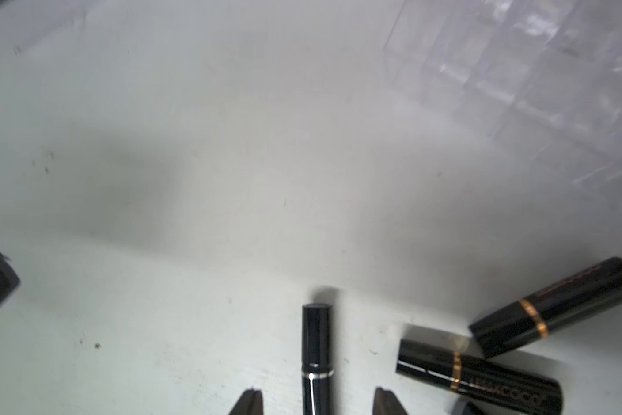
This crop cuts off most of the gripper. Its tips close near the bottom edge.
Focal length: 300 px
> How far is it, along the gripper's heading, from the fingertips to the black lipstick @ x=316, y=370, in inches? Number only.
2.6
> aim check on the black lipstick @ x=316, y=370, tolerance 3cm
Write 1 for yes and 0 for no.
0
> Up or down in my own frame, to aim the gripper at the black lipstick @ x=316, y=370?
down
